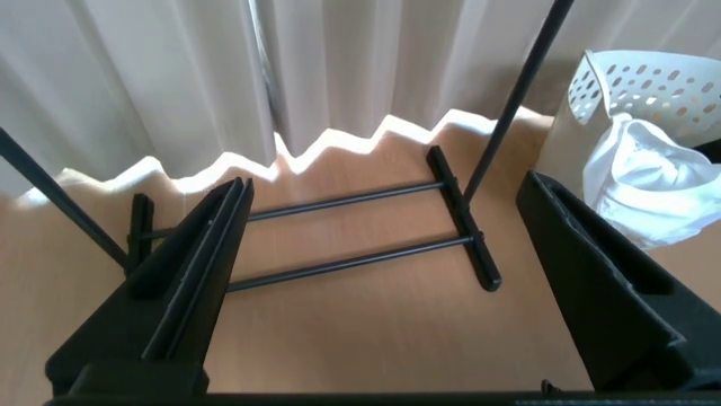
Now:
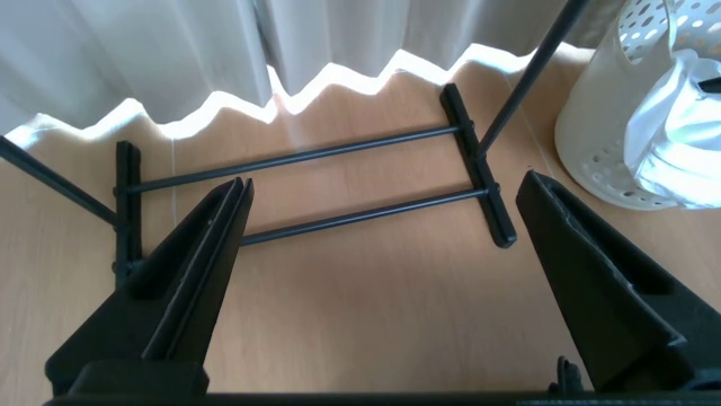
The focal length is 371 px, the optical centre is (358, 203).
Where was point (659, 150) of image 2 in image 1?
[610, 192]
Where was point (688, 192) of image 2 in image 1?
[641, 227]
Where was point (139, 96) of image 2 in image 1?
[158, 154]
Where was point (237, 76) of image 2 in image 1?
[246, 138]
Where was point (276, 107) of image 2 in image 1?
[280, 167]
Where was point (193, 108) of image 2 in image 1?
[205, 166]
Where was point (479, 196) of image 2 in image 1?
[465, 243]
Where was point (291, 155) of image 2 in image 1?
[293, 206]
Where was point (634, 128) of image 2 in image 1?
[588, 175]
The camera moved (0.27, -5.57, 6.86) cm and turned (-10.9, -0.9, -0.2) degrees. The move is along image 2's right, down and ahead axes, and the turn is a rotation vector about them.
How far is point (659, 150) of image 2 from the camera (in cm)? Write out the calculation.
Same point in image 1: (610, 192)
Lens distortion: small
With the camera's turn undone = (610, 192) rotated by (10.9, 0.9, 0.2) degrees = (625, 120)
Disparity in x = 625 - 659 = -34 px
Pixels from centre = 625 - 358 = 267 px
Depth = (focal length · move right - pixels from centre · move ahead) / disparity = (371 · 0.27 - 267 · 6.86) / (-34) = (100.17 - 1831.62) / (-34) = -1731.45 / (-34) = 50.9 cm
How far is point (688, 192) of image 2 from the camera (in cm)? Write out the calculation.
Same point in image 1: (641, 227)
Lens distortion: small
With the camera's turn undone = (641, 227) rotated by (10.9, 0.9, 0.2) degrees = (652, 157)
Disparity in x = 652 - 688 = -36 px
Pixels from centre = 652 - 358 = 294 px
Depth = (focal length · move right - pixels from centre · move ahead) / disparity = (371 · 0.27 - 294 · 6.86) / (-36) = (100.17 - 2016.84) / (-36) = -1916.67 / (-36) = 53.2 cm
